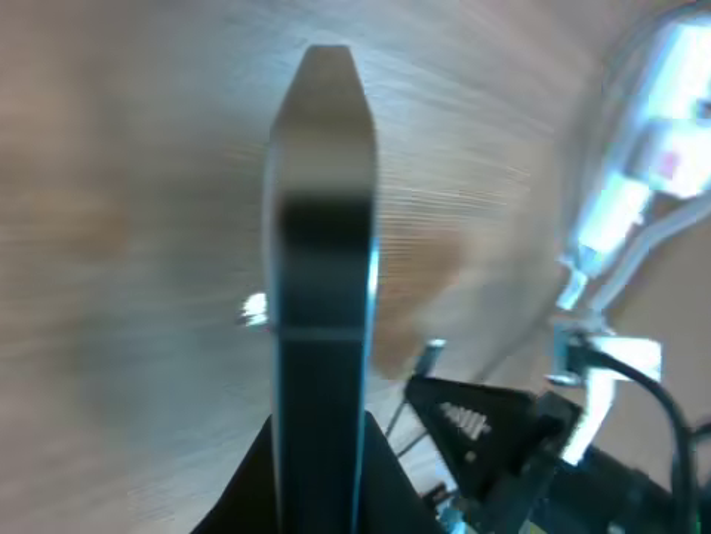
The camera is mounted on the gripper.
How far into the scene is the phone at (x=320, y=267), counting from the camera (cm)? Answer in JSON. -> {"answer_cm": 4.8}
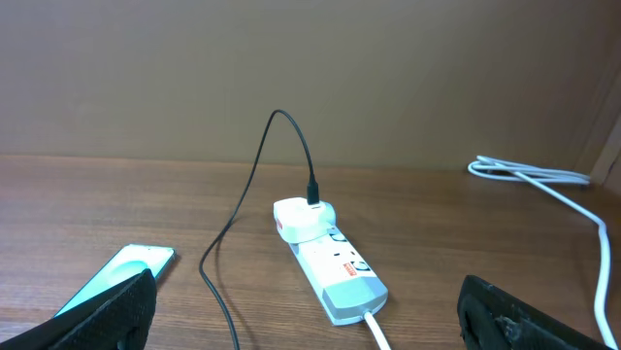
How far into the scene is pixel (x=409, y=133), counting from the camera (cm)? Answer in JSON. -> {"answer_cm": 62.4}
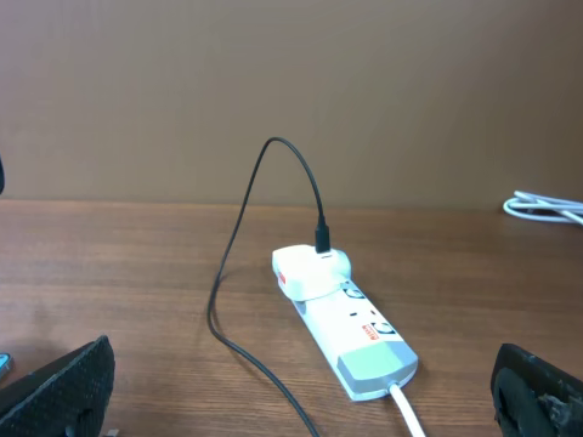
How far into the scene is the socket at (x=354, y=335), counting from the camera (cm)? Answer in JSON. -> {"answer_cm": 33.0}
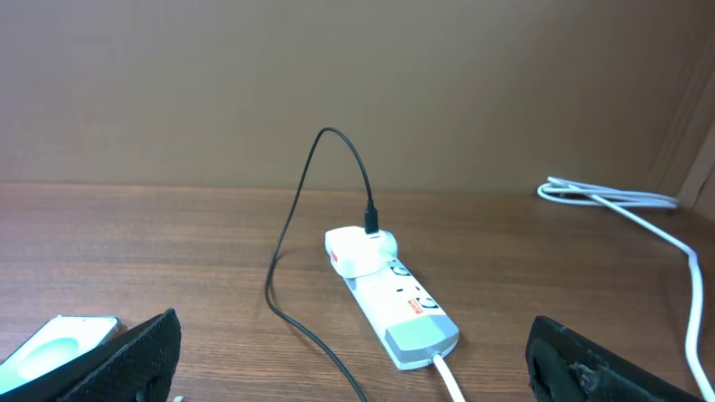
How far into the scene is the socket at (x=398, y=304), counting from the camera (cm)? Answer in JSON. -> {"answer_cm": 33.9}
